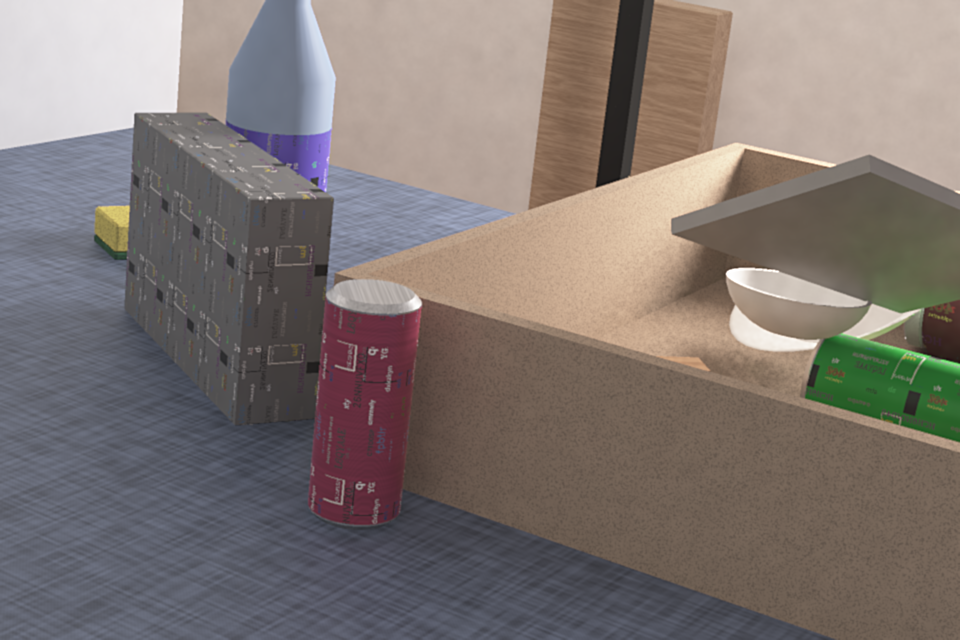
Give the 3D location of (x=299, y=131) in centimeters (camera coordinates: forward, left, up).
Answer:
(128.9, 12.7, 13.3)

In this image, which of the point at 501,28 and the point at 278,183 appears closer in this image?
the point at 278,183

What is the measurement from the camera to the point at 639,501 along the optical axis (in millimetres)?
1009

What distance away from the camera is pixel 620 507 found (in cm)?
101.7

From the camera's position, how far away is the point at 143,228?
4.273 feet

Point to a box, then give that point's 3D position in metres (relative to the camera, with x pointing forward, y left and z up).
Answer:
(228, 265), at (1.153, 0.159, 0.034)

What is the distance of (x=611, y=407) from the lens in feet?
3.300

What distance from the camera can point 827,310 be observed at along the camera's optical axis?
119.8 cm

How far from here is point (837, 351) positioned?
1234 millimetres

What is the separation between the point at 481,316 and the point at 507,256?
8.15 inches

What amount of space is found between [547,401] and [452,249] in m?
0.180

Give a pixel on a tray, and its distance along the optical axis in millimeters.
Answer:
(845, 233), 1111 millimeters

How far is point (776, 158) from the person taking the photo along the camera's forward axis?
1.553 meters

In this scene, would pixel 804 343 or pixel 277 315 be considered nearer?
pixel 277 315

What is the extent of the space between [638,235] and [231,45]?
10.002ft

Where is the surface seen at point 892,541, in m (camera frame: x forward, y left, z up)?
(0.937, -0.211, -0.113)

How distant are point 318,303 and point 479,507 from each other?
0.182m

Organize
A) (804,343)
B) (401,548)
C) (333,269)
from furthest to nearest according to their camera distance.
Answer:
(333,269) > (804,343) > (401,548)

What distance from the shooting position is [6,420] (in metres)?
1.127
